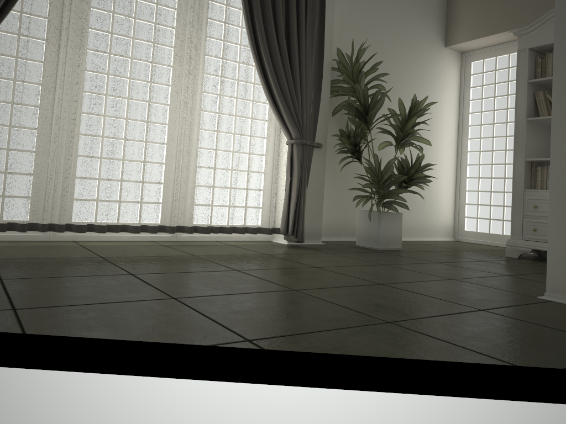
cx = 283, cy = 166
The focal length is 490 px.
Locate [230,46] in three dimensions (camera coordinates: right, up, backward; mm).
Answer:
(-457, 1038, -4221)

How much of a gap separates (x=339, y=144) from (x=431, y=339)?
130 inches

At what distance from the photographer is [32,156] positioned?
3282mm

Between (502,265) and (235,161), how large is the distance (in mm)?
2335

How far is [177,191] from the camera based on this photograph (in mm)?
3848

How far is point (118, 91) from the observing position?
3609 millimetres

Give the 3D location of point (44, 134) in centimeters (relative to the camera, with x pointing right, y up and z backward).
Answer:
(-167, 22, -341)

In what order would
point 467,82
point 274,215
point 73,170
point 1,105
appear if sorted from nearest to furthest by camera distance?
point 1,105 → point 73,170 → point 274,215 → point 467,82

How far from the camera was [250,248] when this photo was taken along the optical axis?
13.2ft

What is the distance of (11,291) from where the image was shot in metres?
1.96

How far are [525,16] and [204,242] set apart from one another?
4.29 meters

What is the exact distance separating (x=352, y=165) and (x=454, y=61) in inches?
89.8

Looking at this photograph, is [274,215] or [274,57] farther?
[274,215]

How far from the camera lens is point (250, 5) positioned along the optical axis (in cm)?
414

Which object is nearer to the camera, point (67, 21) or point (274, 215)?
point (67, 21)

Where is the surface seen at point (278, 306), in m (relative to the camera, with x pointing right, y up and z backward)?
(-0.02, -0.57, -1.99)

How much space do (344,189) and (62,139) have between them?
2959 mm

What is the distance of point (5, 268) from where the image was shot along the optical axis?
96.8 inches

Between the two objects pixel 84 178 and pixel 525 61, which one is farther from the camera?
pixel 525 61

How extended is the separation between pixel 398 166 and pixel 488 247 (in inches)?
72.9

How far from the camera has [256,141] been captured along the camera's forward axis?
4359 mm

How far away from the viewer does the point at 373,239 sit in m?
4.61

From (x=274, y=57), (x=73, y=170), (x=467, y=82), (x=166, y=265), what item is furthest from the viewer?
(x=467, y=82)
